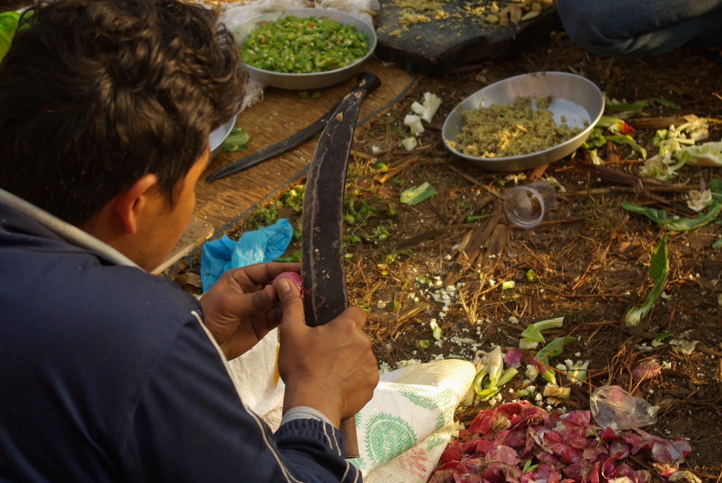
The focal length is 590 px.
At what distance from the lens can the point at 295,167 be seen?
3.52m

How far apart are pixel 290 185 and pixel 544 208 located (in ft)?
4.62

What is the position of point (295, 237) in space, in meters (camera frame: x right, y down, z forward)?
(-0.35, -0.02, 3.16)

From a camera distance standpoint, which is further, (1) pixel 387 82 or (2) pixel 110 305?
(1) pixel 387 82

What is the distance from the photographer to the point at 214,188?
3417 mm

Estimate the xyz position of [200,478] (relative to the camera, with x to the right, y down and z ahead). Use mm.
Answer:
(-287, 424, 1061)

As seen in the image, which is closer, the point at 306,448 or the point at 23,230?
the point at 23,230

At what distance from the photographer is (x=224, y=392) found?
3.64 ft

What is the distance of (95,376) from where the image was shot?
39.3 inches

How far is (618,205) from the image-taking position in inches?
126

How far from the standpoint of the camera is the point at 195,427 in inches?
41.4

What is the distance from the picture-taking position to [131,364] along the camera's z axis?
1009 mm

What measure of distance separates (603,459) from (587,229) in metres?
1.31

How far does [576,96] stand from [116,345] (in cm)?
337

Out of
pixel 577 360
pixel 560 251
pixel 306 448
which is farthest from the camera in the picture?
pixel 560 251

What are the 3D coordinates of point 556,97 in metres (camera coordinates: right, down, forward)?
(1.22, -0.90, 3.77)

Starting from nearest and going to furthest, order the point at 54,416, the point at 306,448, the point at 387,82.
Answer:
1. the point at 54,416
2. the point at 306,448
3. the point at 387,82

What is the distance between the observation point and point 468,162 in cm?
354

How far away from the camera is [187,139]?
1280mm

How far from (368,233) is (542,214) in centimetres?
91

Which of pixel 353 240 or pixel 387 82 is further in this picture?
pixel 387 82

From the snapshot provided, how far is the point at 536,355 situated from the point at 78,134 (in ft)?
6.71

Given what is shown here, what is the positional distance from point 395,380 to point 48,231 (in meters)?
1.61
